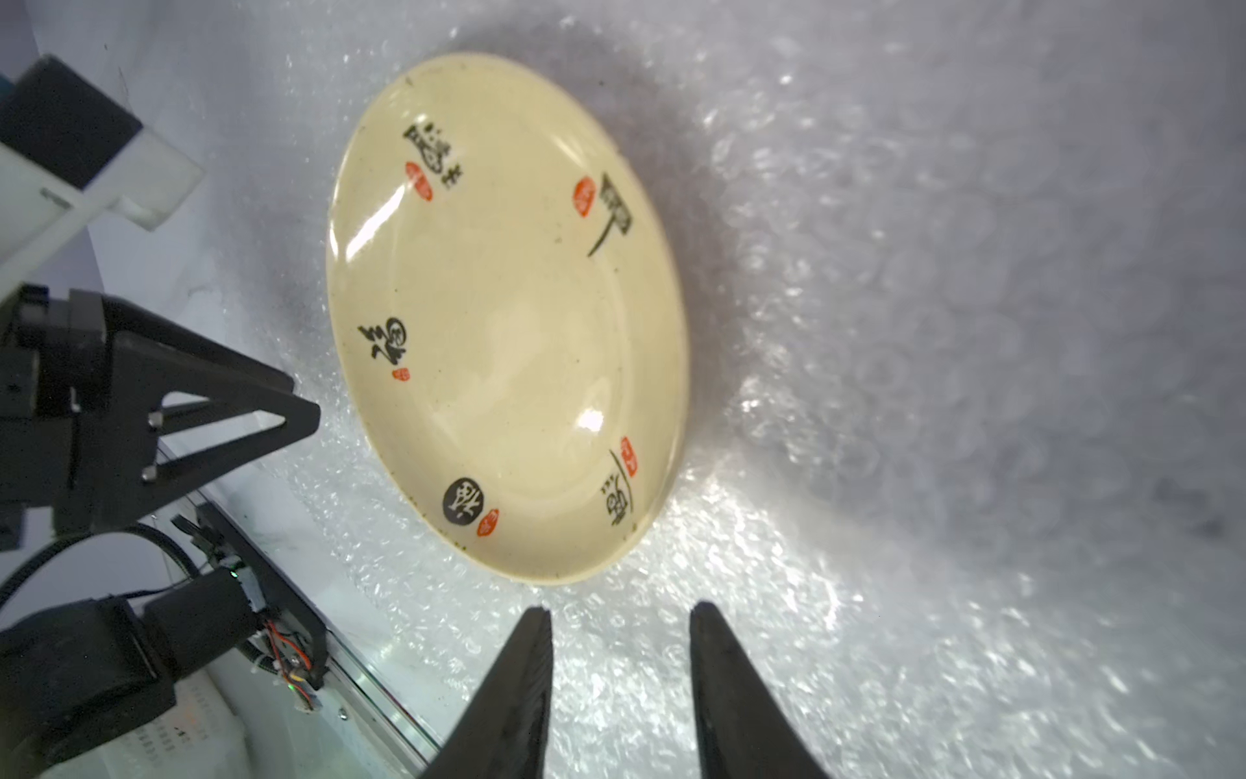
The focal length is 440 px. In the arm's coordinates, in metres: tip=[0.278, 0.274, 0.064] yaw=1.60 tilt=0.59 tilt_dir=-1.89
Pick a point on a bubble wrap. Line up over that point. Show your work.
Bubble wrap: at (945, 185)
Spot straight below the gripper: (701, 522)
Offset right in the picture ≈ 0.047 m
Offset up in the picture ≈ 0.087 m
Picture right, in the arm's axes = (cos(yaw), sin(yaw)) = (cos(1.60), sin(1.60)) = (-0.029, 1.000)
Picture up, in the arm's axes = (-sin(yaw), cos(yaw)) = (-1.000, -0.029)
Move = offset right × picture right + offset up × picture up = 0.047 × (-0.029, 1.000) + 0.087 × (-1.000, -0.029) = (-0.088, 0.044) m
Goal = tip + move = (0.278, 0.274) + (-0.088, 0.044) = (0.190, 0.318) m
Distance to move = √((-0.088)² + 0.044²) = 0.098 m
Lined up before moving (within 0.02 m)? 0.098 ≥ 0.02, so no
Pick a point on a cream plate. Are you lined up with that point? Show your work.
Cream plate: at (508, 306)
Spot straight below the gripper: (701, 522)
Offset right in the picture ≈ -0.065 m
Offset up in the picture ≈ 0.059 m
Picture right, in the arm's axes = (cos(yaw), sin(yaw)) = (cos(1.60), sin(1.60)) = (-0.029, 1.000)
Picture up, in the arm's axes = (-sin(yaw), cos(yaw)) = (-1.000, -0.029)
Move = offset right × picture right + offset up × picture up = -0.065 × (-0.029, 1.000) + 0.059 × (-1.000, -0.029) = (-0.057, -0.067) m
Goal = tip + move = (0.278, 0.274) + (-0.057, -0.067) = (0.221, 0.207) m
Distance to move = √((-0.057)² + (-0.067)²) = 0.088 m
Lined up (within 0.02 m)? 0.088 ≥ 0.02, so no
